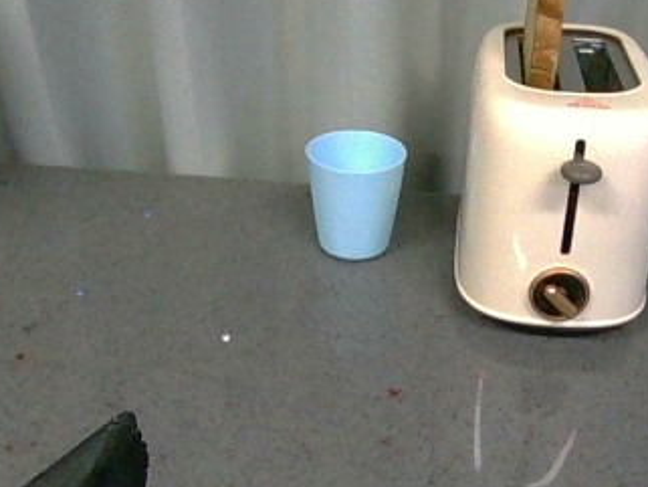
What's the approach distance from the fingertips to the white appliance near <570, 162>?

36.7 centimeters

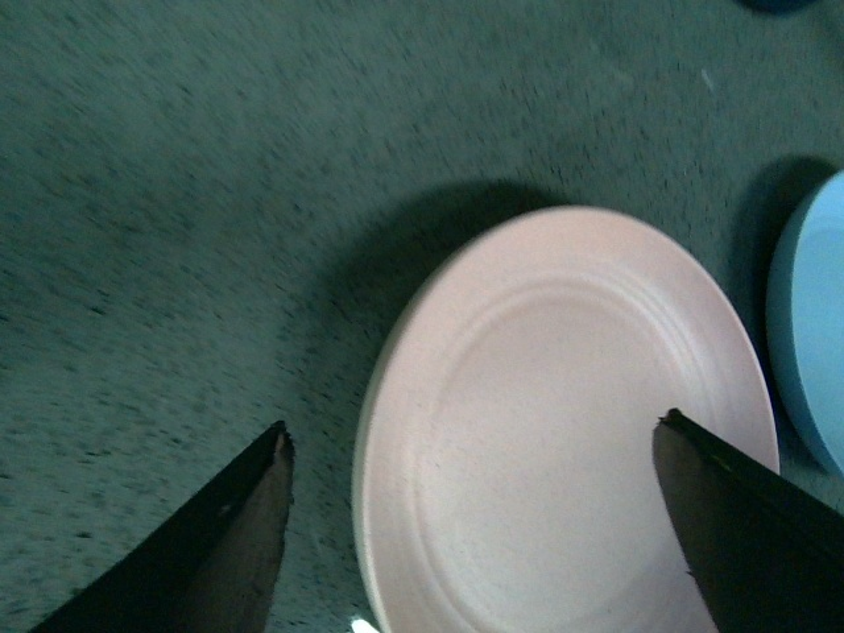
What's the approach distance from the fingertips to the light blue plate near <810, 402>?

17.2 centimeters

